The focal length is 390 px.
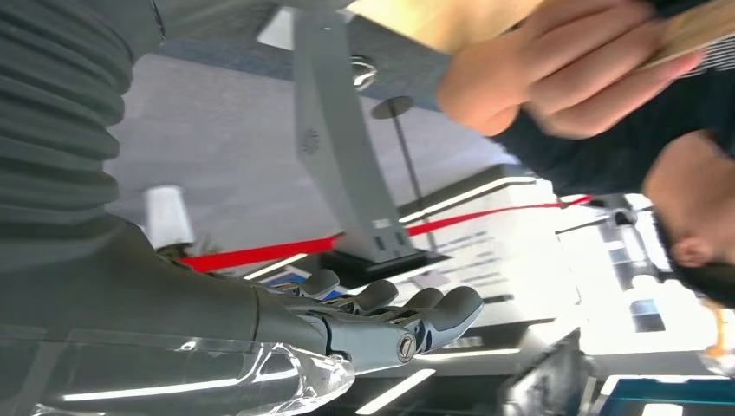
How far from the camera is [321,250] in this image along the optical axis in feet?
4.367

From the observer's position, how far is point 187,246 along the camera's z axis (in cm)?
279.6

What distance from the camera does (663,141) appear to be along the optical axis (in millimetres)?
649

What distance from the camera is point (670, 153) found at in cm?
63.2

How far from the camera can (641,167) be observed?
66.3 centimetres

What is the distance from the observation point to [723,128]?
62.8 cm

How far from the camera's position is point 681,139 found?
63.3 cm
